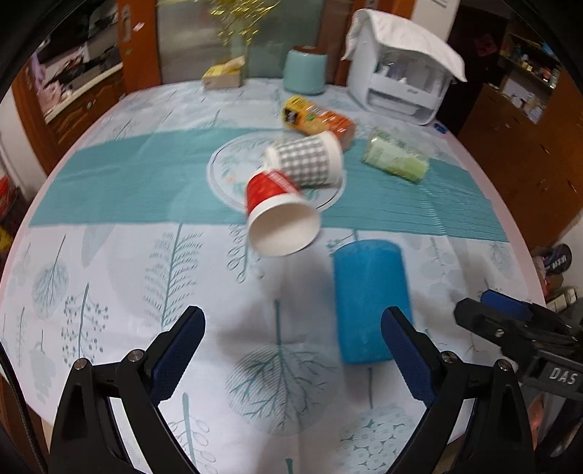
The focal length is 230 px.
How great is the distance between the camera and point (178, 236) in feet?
0.77

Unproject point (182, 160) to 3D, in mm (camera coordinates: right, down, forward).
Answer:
(-170, -122, 310)

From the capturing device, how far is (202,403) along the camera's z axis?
14.3 centimetres

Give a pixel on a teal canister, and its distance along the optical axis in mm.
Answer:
[305, 71], 462 mm

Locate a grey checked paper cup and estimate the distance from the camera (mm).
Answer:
[307, 161], 253 mm

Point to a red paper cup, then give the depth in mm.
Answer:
(279, 217), 205 mm

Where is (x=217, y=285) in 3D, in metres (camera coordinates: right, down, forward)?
(-0.073, 0.047, 0.209)

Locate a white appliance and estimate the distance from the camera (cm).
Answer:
[398,74], 42.2 cm

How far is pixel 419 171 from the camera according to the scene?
0.31 metres

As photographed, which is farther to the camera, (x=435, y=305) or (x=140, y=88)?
(x=140, y=88)

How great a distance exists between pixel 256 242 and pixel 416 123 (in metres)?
0.63

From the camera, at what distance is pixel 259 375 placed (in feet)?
0.55

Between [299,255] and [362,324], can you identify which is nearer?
[362,324]

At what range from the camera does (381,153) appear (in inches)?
12.43

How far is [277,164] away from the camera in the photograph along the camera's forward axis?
0.815ft

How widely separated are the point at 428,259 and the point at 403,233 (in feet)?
0.16

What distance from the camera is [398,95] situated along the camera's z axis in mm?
450

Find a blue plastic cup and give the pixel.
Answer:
(369, 299)

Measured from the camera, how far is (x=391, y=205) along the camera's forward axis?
30.7cm

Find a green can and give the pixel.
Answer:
(395, 159)

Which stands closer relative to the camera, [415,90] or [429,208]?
[429,208]

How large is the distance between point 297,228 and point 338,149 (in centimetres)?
11.4

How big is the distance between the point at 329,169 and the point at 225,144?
0.619 feet
